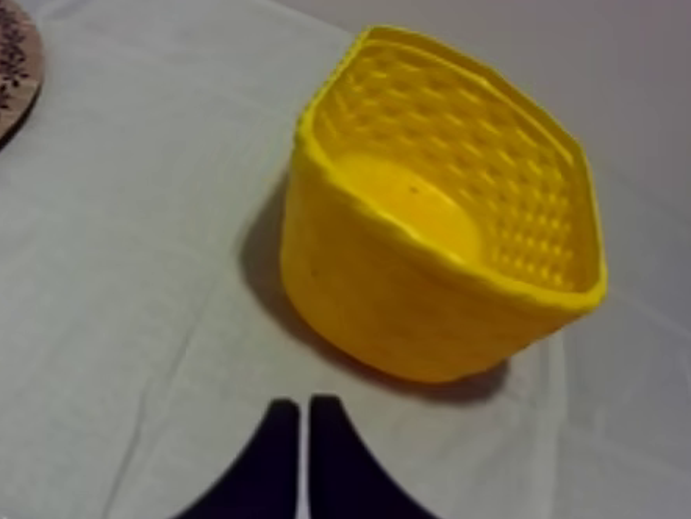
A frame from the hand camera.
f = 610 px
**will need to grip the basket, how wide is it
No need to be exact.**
Edge to edge, the basket spans 157 millimetres.

